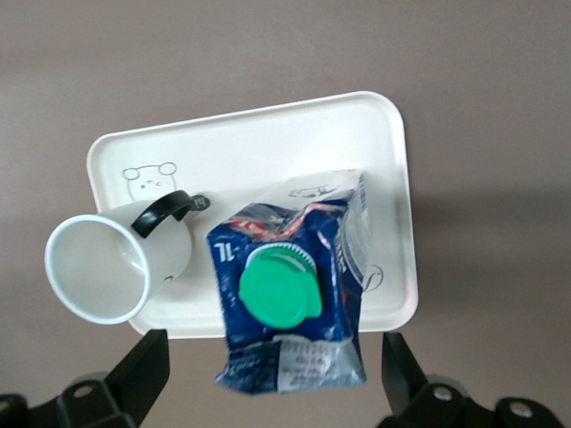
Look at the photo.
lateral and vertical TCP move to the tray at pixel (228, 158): 6 centimetres left / 9 centimetres up
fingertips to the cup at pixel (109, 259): 25 centimetres
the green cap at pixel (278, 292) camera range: 14 centimetres
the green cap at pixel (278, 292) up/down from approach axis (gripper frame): 3 centimetres up
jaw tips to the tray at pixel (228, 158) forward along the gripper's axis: 19 centimetres
